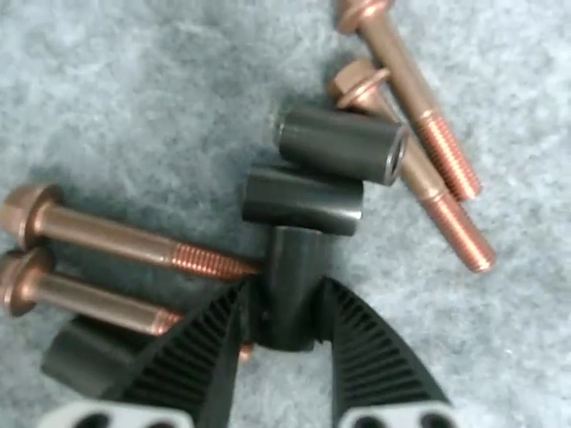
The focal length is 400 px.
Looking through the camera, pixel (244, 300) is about 10 centimeters away.
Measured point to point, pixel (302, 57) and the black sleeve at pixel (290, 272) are 6 centimeters apart.
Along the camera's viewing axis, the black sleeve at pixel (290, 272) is 11 centimeters out.
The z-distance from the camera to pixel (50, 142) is 11 centimeters.
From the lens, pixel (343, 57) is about 12 centimeters away.
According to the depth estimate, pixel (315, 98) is 12 centimeters from the camera.
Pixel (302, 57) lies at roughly 11 centimeters from the camera.
